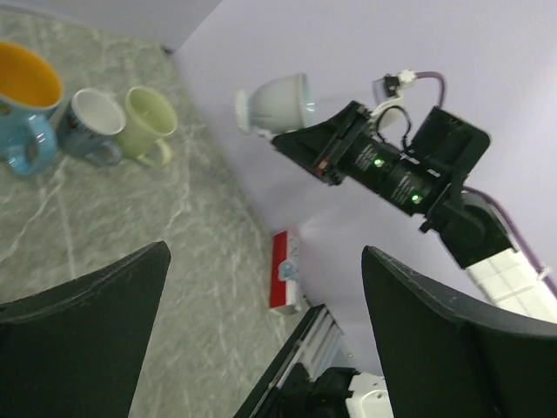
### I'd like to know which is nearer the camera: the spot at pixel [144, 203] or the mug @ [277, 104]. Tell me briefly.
The mug @ [277, 104] is in front.

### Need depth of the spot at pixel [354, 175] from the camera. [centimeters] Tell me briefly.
41.4 cm or so.

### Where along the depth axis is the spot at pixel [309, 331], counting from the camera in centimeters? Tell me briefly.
Approximately 74.8 cm.

